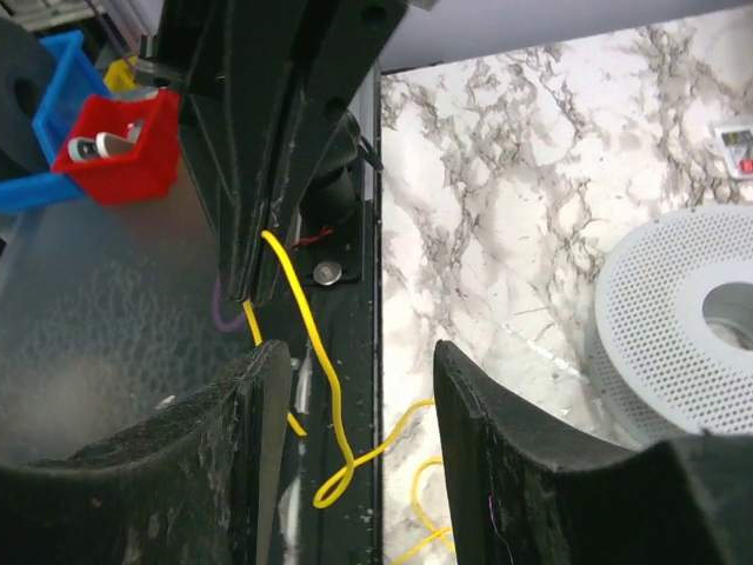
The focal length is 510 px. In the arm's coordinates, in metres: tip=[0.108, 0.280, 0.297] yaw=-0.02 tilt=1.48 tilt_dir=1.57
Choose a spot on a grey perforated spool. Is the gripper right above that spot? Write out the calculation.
Grey perforated spool: pixel (737, 271)
Going straight down, the gripper lands at: (446, 525)
Gap right in the picture ≈ 0.231 m
Gap up in the picture ≈ 0.149 m
Picture right, in the arm's axes = (cos(yaw), sin(yaw)) = (cos(-0.02), sin(-0.02)) = (1.000, -0.020)
Picture up, in the arm's axes = (-sin(yaw), cos(yaw)) = (0.020, 1.000)
Move = gap right × picture right + gap up × picture up = 0.231 × (1.000, -0.020) + 0.149 × (0.020, 1.000) = (0.234, 0.144) m
Target = tip + move = (0.108, 0.280) + (0.234, 0.144) = (0.342, 0.424) m
Distance to move = √(0.234² + 0.144²) = 0.275 m
Lined up (within 0.02 m)? 0.275 ≥ 0.02, so no
